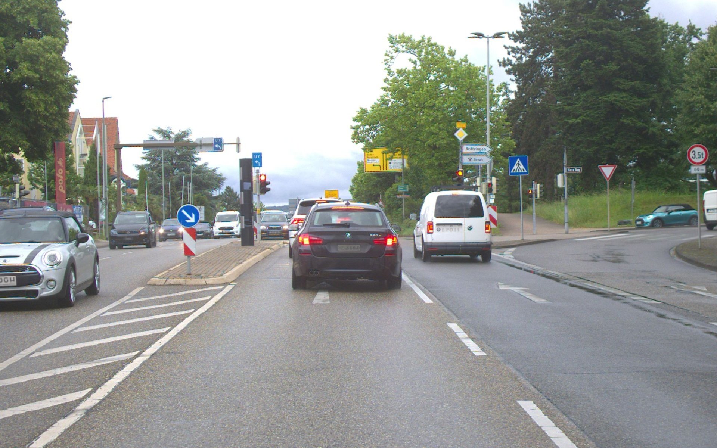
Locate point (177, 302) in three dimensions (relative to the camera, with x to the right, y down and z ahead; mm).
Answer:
(-2703, 1256, 19380)

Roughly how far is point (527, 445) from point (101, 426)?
2863 mm

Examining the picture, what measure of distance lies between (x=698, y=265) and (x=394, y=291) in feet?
37.0

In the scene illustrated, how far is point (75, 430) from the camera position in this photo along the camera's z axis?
8.48 metres

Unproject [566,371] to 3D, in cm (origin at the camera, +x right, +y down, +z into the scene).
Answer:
(188, 135, 1140)

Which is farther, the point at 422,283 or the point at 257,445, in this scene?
the point at 422,283

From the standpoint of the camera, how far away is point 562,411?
9.31m

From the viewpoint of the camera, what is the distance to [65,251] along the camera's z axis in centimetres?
1952

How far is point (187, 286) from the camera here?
22631mm

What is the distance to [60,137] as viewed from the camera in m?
70.6

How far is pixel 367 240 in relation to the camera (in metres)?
20.4

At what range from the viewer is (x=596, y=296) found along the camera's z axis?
20.1 m

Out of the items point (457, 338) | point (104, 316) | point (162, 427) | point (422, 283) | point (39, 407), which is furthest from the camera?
point (422, 283)

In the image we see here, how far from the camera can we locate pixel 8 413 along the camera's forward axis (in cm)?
933

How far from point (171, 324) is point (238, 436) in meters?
7.63

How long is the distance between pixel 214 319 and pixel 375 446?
28.3 feet

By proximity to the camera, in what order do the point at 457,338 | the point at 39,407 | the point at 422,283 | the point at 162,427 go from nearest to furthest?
1. the point at 162,427
2. the point at 39,407
3. the point at 457,338
4. the point at 422,283

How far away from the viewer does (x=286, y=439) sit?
812 cm

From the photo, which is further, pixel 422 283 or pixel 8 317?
pixel 422 283

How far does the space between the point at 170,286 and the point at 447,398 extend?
1375cm

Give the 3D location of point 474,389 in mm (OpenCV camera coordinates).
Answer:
(952, 1368, 10344)

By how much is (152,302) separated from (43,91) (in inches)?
2006

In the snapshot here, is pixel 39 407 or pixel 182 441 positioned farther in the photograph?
pixel 39 407
